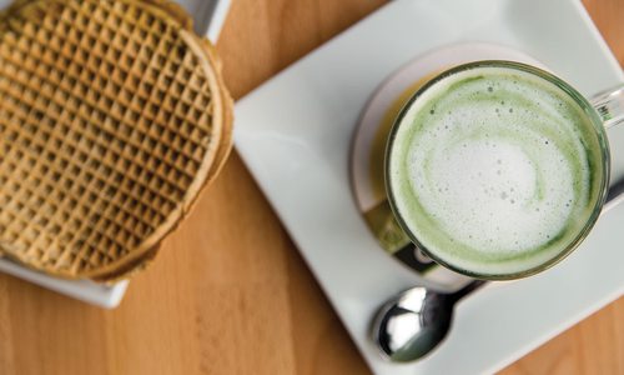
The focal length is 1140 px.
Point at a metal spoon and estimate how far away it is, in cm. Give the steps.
Position in the image: (416, 321)
Endpoints: (377, 346), (481, 280)
Size in the image = √((481 − 377)² + (346 − 280)²) = 123 px
Real size ≈ 5.2 cm
Distance from the camera = focal length × real size ÷ size in the image = 1140 × 5.2 ÷ 123 = 48.2 cm
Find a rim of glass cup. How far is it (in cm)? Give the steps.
Position in the image: (568, 93)
Endpoints: (386, 155), (608, 170)
Size in the image = √((608 − 386)² + (170 − 155)²) = 223 px
Real size ≈ 8.5 cm
Distance from the camera = focal length × real size ÷ size in the image = 1140 × 8.5 ÷ 223 = 43.5 cm
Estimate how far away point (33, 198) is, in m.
0.449
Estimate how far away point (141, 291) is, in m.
0.492
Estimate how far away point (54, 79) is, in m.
0.440
